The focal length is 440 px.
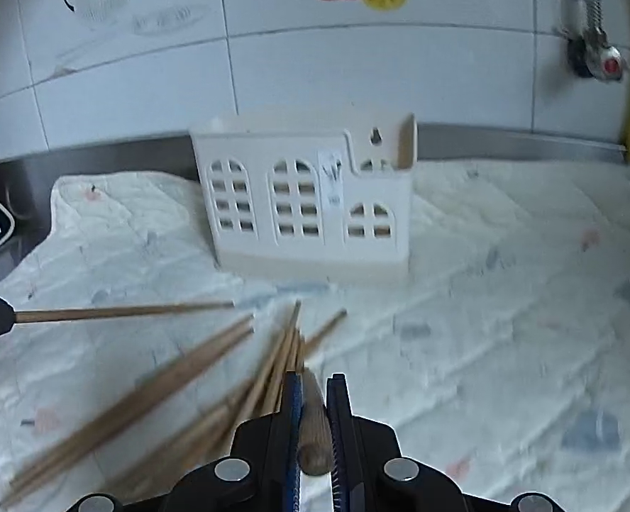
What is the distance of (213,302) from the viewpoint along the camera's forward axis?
387 mm

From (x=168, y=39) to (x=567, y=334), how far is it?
0.51 metres

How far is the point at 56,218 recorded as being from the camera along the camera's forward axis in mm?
564

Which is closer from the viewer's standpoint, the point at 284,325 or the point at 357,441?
the point at 357,441

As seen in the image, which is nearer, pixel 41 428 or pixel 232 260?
pixel 41 428

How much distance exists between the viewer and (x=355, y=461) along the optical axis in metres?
0.08

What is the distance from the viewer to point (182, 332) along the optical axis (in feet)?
1.15

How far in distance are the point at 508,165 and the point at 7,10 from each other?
71.0 centimetres

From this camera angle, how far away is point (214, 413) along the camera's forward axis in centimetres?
27.0

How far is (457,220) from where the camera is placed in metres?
0.45

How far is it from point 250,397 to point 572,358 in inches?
9.35

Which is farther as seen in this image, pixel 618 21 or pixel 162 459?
pixel 618 21

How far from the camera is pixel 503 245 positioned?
16.88 inches

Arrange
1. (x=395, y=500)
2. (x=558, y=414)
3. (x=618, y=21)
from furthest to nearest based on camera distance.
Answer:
(x=618, y=21)
(x=558, y=414)
(x=395, y=500)

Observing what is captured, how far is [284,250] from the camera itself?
1.295 ft

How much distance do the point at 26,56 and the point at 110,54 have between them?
0.17 m

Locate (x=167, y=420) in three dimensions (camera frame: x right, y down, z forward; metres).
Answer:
(-0.100, 0.111, 0.269)

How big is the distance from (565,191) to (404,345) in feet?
0.83

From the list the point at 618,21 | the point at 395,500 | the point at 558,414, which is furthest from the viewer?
the point at 618,21

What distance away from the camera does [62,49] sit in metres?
0.48

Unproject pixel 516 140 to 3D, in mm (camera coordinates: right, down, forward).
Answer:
(209, -121, 409)

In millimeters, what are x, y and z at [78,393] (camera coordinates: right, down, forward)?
(-184, 105, 292)

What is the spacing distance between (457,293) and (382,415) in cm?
14.9
